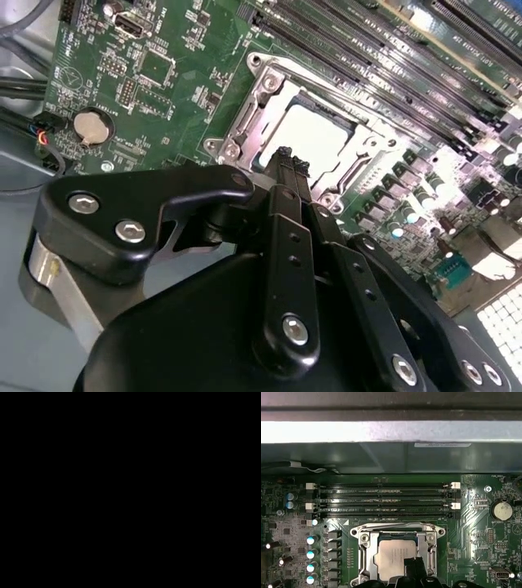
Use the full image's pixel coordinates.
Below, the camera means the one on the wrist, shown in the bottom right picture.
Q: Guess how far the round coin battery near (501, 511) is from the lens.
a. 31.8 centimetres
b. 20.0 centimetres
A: b
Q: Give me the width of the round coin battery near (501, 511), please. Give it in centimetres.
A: 2.4 centimetres
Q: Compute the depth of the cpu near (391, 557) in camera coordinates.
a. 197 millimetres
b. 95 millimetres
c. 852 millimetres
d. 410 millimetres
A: a
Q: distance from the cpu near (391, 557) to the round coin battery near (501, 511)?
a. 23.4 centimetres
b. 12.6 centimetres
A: b
